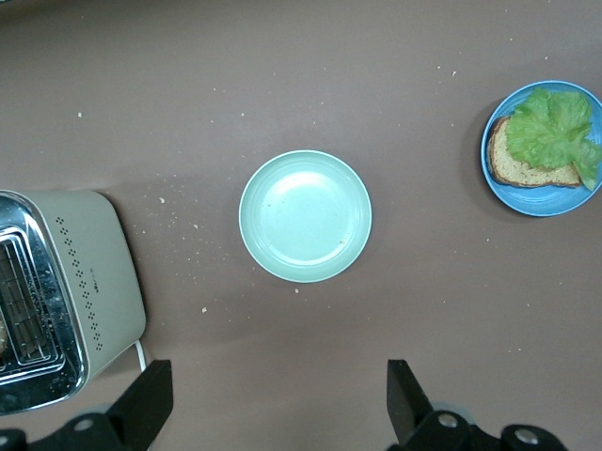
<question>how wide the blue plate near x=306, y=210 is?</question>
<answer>The width of the blue plate near x=306, y=210 is 19.7 centimeters.</answer>
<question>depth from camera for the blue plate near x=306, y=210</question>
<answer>The range from the camera to the blue plate near x=306, y=210 is 55.6 centimeters.</answer>
